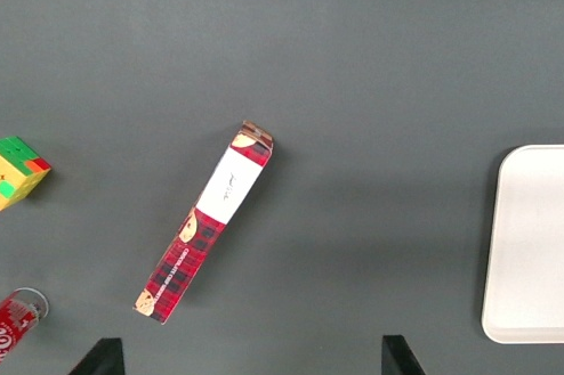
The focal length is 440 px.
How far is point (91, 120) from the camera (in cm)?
51.7
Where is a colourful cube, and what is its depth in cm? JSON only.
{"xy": [5, 171], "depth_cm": 47.5}
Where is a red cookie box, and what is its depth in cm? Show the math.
Location: (204, 222)
Opposite edges: (189, 213), (221, 233)
Span in the image = sqrt((221 - 189)^2 + (233 - 213)^2) = 38 px
Actual span ≈ 3.9 cm
Distance from the camera = focal length * actual span / span in the image = 440 * 3.9 / 38 = 45.2 cm
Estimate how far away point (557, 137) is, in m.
0.522
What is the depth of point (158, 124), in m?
0.518
